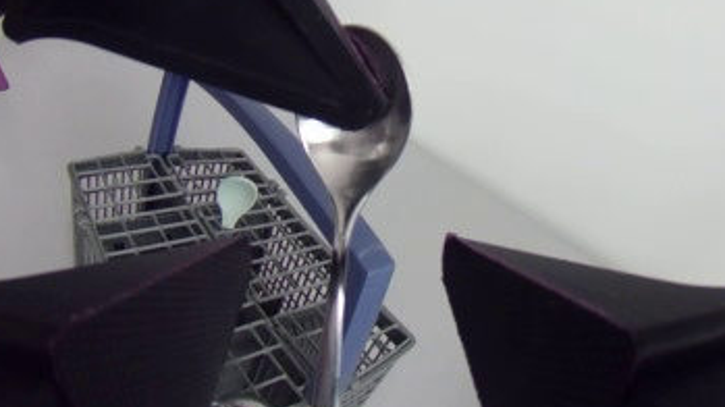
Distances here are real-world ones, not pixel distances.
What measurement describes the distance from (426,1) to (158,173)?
0.586 m

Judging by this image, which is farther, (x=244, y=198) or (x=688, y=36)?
(x=688, y=36)

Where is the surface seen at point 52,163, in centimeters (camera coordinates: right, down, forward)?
(-34.1, -3.2, 44.2)

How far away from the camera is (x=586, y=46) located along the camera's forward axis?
2.031 feet

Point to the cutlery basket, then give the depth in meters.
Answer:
(156, 198), 0.296 meters

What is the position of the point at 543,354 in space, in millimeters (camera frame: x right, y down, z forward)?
(30, 27, 74)

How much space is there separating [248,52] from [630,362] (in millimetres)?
81

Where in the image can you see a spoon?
(333, 376)

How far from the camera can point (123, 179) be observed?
307 mm

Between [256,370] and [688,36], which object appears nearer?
[256,370]

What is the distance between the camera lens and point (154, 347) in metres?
0.072

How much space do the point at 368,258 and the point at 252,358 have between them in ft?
0.306

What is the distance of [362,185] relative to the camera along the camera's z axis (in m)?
0.110

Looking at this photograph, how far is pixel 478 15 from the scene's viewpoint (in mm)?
699

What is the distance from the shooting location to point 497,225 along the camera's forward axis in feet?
2.239

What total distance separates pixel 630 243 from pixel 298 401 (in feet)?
2.094

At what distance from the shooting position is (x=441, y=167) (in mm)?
787

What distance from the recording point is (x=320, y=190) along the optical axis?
0.647 ft

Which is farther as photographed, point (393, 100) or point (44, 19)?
point (393, 100)
